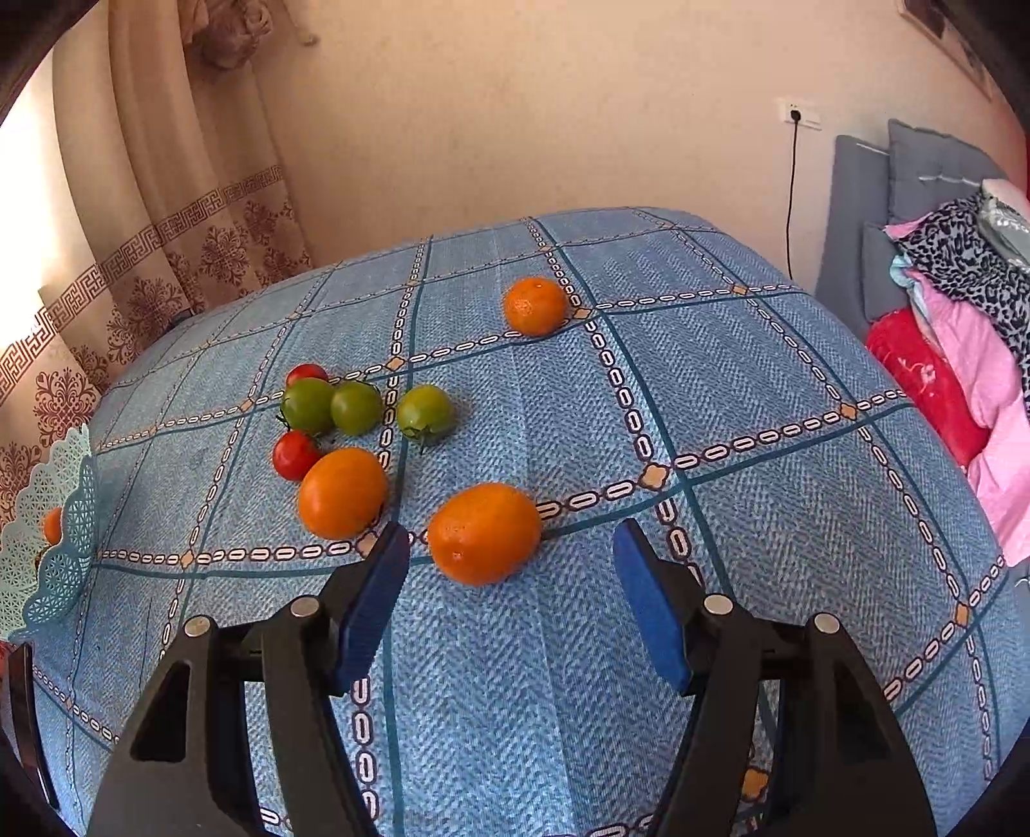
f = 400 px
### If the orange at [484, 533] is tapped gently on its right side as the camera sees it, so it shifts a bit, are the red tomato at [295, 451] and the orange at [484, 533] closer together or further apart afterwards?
closer together

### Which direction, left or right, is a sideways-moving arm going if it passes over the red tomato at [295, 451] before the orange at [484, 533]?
right

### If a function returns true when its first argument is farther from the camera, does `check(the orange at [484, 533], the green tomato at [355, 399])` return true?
no

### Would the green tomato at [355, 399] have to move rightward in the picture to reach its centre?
yes

